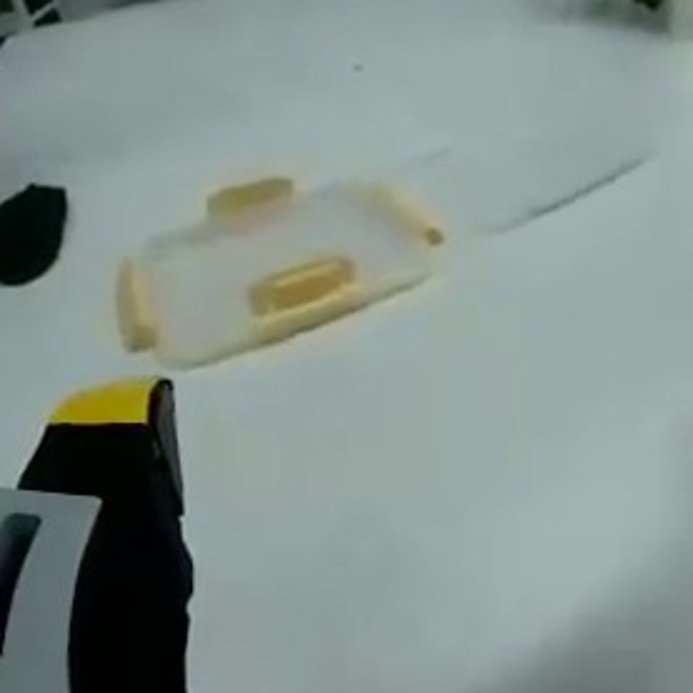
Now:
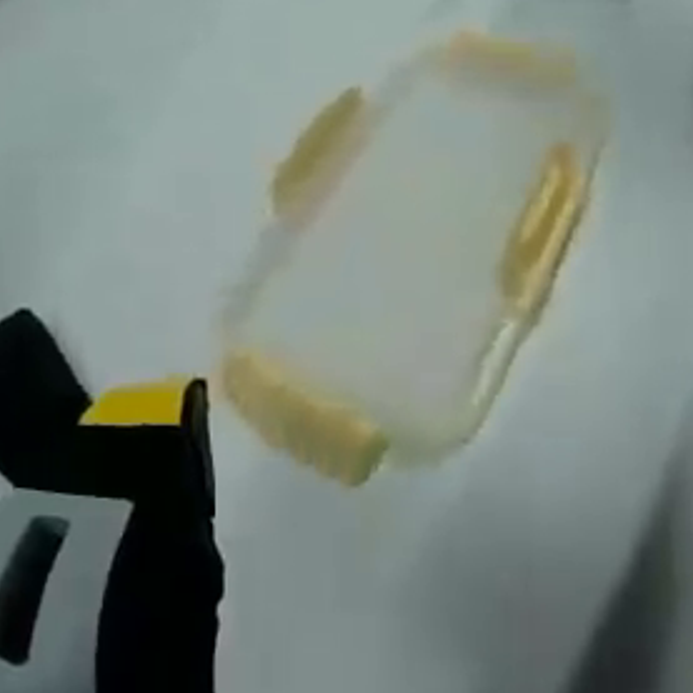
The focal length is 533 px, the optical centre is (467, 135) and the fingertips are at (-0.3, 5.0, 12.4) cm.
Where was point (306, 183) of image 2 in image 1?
[236, 214]
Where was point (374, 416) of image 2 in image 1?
[161, 328]
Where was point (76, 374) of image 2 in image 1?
[64, 228]
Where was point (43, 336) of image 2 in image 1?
[61, 206]
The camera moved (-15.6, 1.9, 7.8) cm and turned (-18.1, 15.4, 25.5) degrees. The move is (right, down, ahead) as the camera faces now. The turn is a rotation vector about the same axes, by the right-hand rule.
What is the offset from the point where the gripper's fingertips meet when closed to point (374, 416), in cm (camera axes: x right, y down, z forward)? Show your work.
Same point in image 1: (161, 328)
Lens distortion: too large to triangulate
Depth ≈ 15.6 cm
Right of the camera ≈ -3.1 cm
Down from the camera ≈ 9.3 cm
From the fingertips = (right, down, depth) − fingertips = (-3.1, 9.3, 15.6) − (-0.3, 5.0, 12.4) = (-2.8, 4.3, 3.2) cm
If I closed now, would that point be between the fingertips? no
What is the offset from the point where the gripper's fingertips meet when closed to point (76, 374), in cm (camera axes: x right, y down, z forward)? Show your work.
Same point in image 1: (64, 228)
Lens distortion: too large to triangulate
Depth ≈ 16.9 cm
Right of the camera ≈ -17.2 cm
Down from the camera ≈ 10.5 cm
From the fingertips = (right, down, depth) − fingertips = (-17.2, 10.5, 16.9) − (-0.3, 5.0, 12.4) = (-16.9, 5.5, 4.5) cm
If I closed now, would that point be between the fingertips? no
